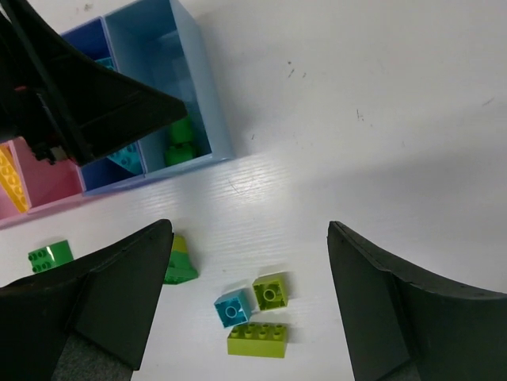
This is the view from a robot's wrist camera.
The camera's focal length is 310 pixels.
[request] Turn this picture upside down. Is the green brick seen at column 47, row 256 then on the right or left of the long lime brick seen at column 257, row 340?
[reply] Right
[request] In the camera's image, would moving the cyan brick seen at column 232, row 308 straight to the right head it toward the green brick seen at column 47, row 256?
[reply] No
